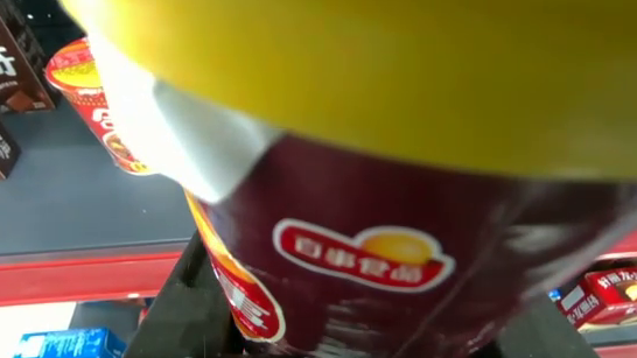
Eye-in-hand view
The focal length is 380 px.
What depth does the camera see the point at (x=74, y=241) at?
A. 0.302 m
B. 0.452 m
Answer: A
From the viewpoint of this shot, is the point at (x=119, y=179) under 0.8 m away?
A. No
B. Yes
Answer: B
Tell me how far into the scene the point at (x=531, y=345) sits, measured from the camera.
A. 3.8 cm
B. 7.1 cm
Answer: B
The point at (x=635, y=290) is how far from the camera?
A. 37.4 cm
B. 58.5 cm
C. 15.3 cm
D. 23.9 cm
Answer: B
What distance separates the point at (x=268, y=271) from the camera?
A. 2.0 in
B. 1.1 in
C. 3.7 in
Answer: A
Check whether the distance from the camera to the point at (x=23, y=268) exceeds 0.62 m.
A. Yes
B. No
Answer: B
